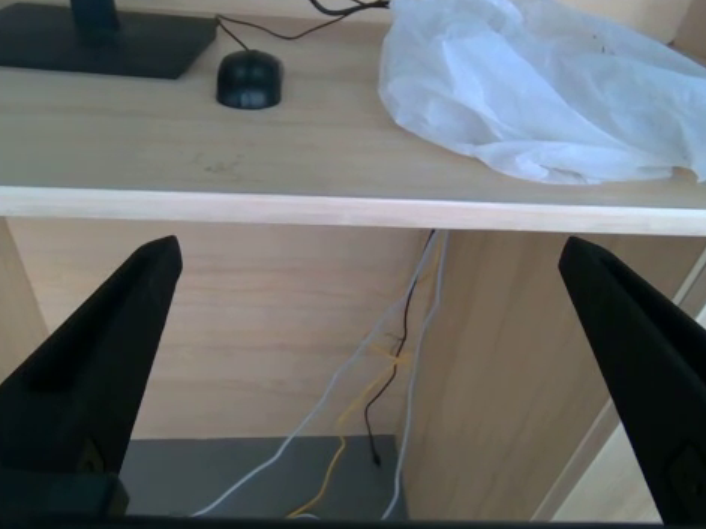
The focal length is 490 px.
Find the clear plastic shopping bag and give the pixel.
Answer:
[564,83]

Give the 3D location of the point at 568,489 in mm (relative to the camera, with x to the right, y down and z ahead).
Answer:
(221, 231, 503)

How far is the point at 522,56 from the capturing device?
308 millimetres

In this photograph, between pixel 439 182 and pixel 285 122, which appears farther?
pixel 285 122

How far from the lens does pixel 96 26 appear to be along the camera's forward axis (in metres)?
0.482

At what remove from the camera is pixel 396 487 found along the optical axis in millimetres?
1093

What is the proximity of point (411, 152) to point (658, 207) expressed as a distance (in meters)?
0.155

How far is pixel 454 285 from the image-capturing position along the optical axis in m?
0.798

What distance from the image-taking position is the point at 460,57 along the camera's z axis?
31.6cm

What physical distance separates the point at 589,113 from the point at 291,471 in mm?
1055

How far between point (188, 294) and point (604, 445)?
0.720 metres

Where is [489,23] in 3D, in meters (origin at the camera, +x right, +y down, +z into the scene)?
(0.091, -0.161, 0.330)

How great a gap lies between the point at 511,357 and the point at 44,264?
787 mm

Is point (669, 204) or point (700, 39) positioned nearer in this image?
point (669, 204)

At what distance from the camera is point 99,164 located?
283mm

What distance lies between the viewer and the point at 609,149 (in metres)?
0.296

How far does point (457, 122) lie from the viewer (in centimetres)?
33.0

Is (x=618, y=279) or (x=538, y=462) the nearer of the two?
(x=618, y=279)
